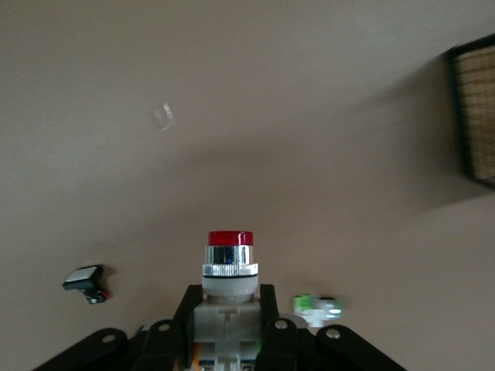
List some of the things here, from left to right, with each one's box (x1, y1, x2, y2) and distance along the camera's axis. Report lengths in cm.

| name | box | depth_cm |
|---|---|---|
| black plastic switch | [63, 265, 109, 304] | 44.5 |
| clear plastic piece | [153, 102, 176, 131] | 39.4 |
| clear plastic piece | [293, 294, 343, 328] | 42.0 |

